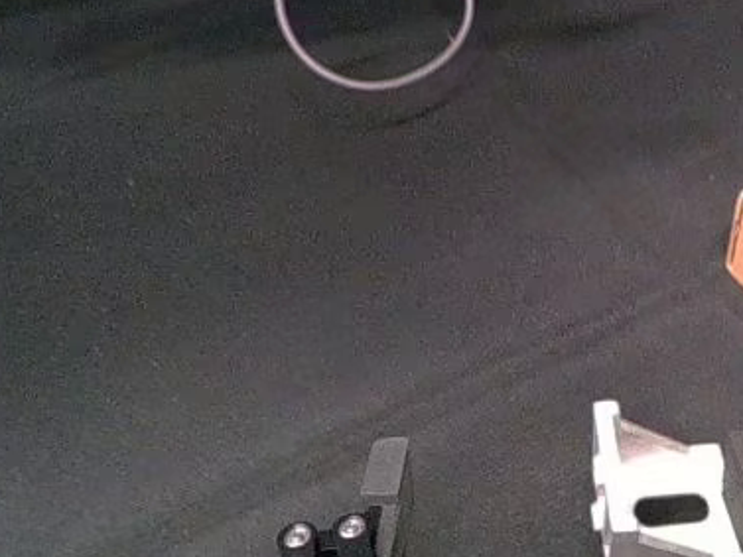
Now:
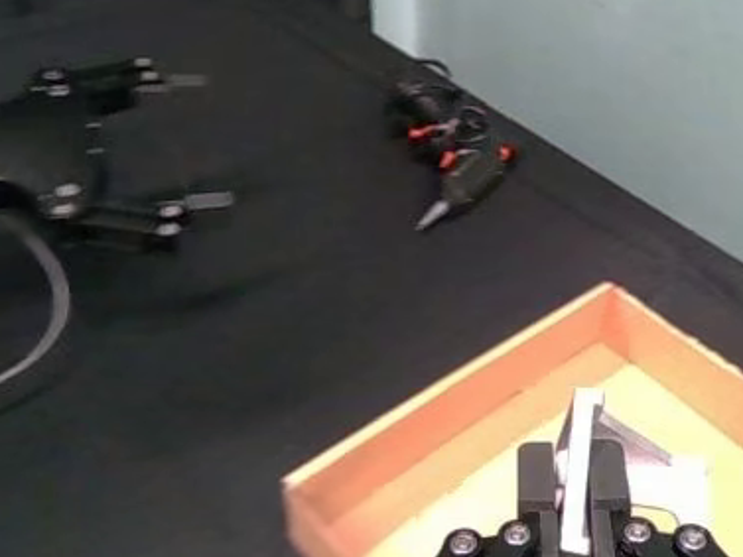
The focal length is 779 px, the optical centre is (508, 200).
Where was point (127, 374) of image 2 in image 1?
[525, 94]
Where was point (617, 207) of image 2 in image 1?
out of view
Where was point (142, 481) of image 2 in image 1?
[558, 195]
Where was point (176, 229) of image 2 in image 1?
out of view
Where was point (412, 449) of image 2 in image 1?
out of view
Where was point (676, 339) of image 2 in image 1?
out of view
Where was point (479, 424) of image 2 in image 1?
out of view
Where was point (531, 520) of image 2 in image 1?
on the gripper
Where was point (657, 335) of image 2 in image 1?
out of view
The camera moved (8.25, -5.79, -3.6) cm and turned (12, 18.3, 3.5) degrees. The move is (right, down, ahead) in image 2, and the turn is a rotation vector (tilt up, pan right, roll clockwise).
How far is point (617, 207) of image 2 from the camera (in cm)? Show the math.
Match in image 1: out of view, so can't triangulate
Estimated depth ≈ 55.7 cm
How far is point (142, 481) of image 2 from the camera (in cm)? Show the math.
Match in image 1: (558, 195)
Lens distortion: small
Without the rotation = (558, 195) rotated by (-12, -18.3, -3.5) degrees = (307, 369)
Shift in x = 307 - 142 = 165 px
Pixels from centre = 307 - 508 = -201 px
Depth = (focal length · move right - pixels from centre · move ahead) / shift = (779 · 8.25 - (-201) · (-3.6)) / 165 = (6426.75 - 723.6) / 165 = 5703.15 / 165 = 34.6 cm
